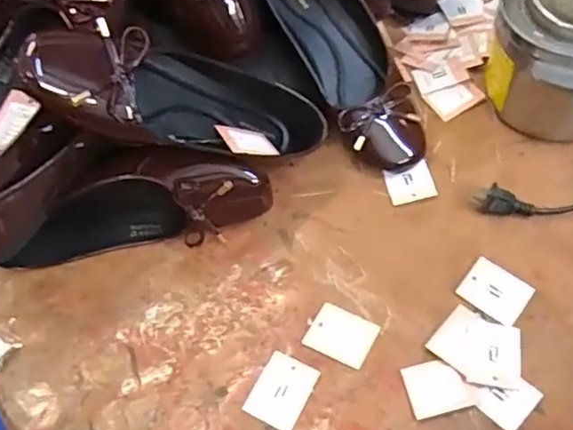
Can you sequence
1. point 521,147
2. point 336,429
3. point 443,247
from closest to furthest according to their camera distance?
point 336,429 → point 443,247 → point 521,147

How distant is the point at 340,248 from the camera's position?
1.656 feet

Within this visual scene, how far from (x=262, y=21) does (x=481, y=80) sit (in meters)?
0.227

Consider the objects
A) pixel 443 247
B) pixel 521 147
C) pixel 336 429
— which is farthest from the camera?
pixel 521 147

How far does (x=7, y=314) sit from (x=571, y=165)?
0.511 meters

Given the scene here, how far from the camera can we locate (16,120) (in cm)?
48.2

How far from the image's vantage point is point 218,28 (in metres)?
0.533

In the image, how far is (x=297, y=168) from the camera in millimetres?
553

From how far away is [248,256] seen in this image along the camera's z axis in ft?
1.688

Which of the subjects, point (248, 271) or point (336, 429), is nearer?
point (336, 429)

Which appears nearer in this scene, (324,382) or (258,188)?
(324,382)

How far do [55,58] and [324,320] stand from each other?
0.282 meters

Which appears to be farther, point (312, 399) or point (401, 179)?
point (401, 179)

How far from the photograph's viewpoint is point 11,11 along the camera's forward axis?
47.5cm

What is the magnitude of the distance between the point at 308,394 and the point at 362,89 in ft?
0.970

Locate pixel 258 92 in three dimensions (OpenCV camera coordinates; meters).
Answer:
(-0.024, -0.106, 0.515)

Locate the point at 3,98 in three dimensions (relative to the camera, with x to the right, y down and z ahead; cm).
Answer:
(-22.6, -9.3, 49.2)

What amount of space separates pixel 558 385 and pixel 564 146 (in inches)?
9.02

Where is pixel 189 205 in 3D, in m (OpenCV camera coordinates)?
(-0.080, -0.008, 0.497)

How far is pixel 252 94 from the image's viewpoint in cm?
51.6

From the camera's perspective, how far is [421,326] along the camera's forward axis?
17.88 inches

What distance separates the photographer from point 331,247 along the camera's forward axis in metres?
0.505

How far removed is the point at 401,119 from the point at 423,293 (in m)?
0.160
